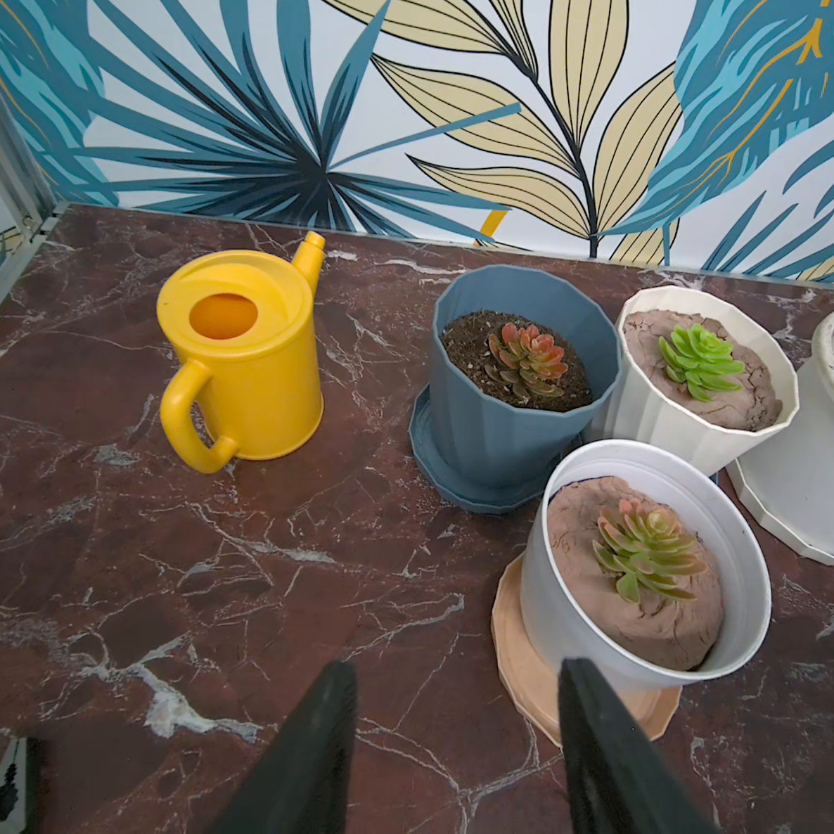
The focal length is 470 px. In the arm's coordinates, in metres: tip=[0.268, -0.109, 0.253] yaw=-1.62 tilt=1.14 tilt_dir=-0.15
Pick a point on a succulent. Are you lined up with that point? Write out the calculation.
Succulent: pixel (647, 548)
Where the gripper would land if it went straight down: (370, 760)
Gap right in the picture ≈ 0.137 m
Gap up in the picture ≈ 0.087 m
Picture right, in the arm's axes = (cos(yaw), sin(yaw)) = (cos(-1.62), sin(-1.62)) = (-0.049, -0.999)
Picture up, in the arm's axes = (-sin(yaw), cos(yaw)) = (0.999, -0.049)
Move = gap right · picture right + gap up · picture up = 0.137 · (-0.049, -0.999) + 0.087 · (0.999, -0.049) = (0.080, -0.141) m
Goal = tip + move = (0.268, -0.109) + (0.080, -0.141) = (0.348, -0.250) m
Length of the move = √(0.080² + (-0.141)²) = 0.162 m
Lined up (within 0.02 m)? 0.162 ≥ 0.02, so no
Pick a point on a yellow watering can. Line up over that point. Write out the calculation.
Yellow watering can: pixel (234, 304)
Where the gripper would land if it went straight down: (370, 760)
Gap right in the picture ≈ -0.124 m
Gap up in the picture ≈ 0.233 m
Picture right, in the arm's axes = (cos(yaw), sin(yaw)) = (cos(-1.62), sin(-1.62)) = (-0.049, -0.999)
Picture up, in the arm's axes = (-sin(yaw), cos(yaw)) = (0.999, -0.049)
Move = gap right · picture right + gap up · picture up = -0.124 · (-0.049, -0.999) + 0.233 · (0.999, -0.049) = (0.239, 0.112) m
Goal = tip + move = (0.268, -0.109) + (0.239, 0.112) = (0.507, 0.003) m
Length of the move = √(0.239² + 0.112²) = 0.264 m
Lined up already (within 0.02 m)? 0.264 ≥ 0.02, so no
